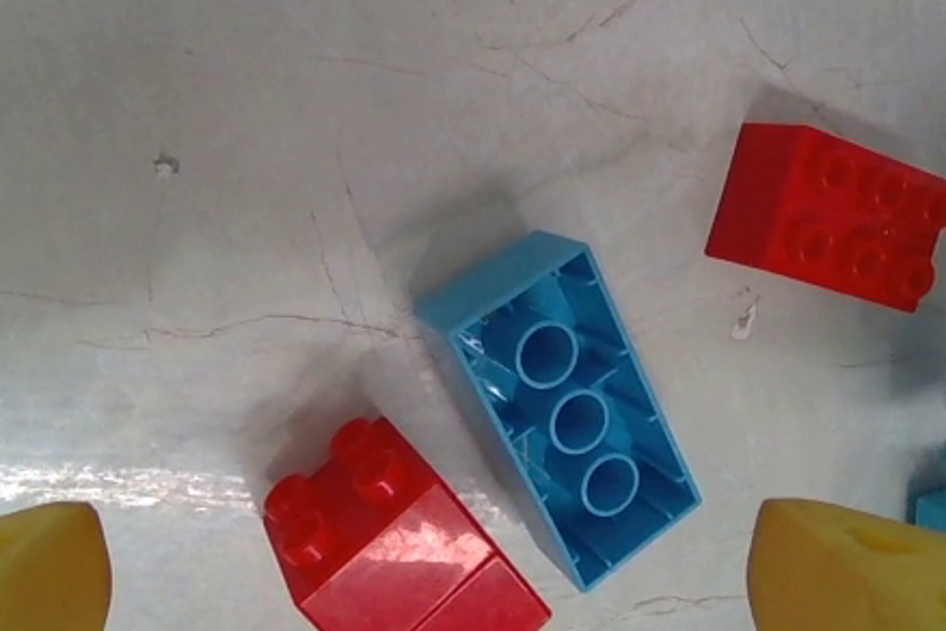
To get to the red lego at 828,212, must the long blue lego at 530,327 move right or left in the picture?

right

Does the long blue lego at 530,327 come in narrower than 59 millimetres? True or false?

true

Is the red lego at 828,212 too wide to fit between gripper fingers that open to 10 millimetres? True or false?

true

To bring the long blue lego at 530,327 over to the red lego at 828,212, does the robot need to move it down or up in the image?

up

